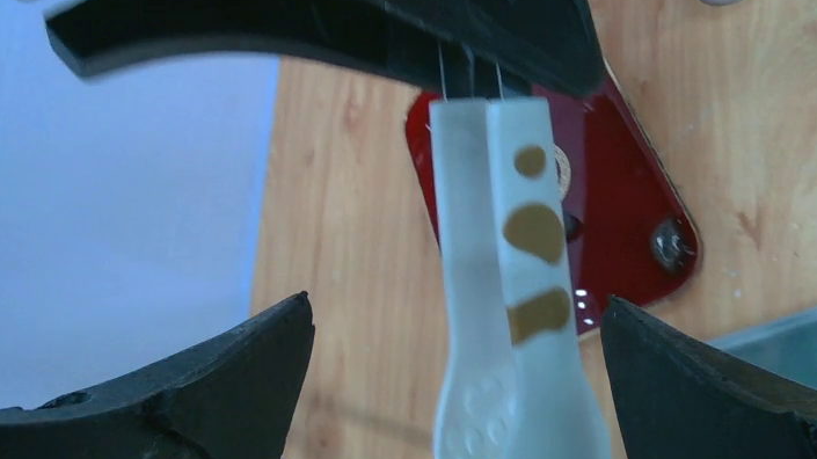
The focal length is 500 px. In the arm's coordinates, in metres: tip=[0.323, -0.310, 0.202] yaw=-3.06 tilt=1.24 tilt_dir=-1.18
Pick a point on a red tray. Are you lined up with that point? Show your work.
Red tray: pixel (632, 230)
Where the gripper would land if lowered straight down: (460, 306)
Offset right in the picture ~ -0.015 m, ignoring height (the point only appears right of the landing spot because of the viewpoint)
Offset up in the picture ~ 0.064 m
Picture right, in the arm's axes = (cos(yaw), sin(yaw)) = (cos(-3.06), sin(-3.06)) = (-0.997, -0.082)
Picture up, in the arm's axes = (-sin(yaw), cos(yaw)) = (0.082, -0.997)
Move = offset right * picture right + offset up * picture up = -0.015 * (-0.997, -0.082) + 0.064 * (0.082, -0.997) = (0.020, -0.063) m
Target = tip + move = (0.323, -0.310) + (0.020, -0.063) = (0.343, -0.373) m
Length of the move = sqrt(0.020**2 + (-0.063)**2) = 0.066 m
Lined up (within 0.02 m)? 0.066 >= 0.02, so no
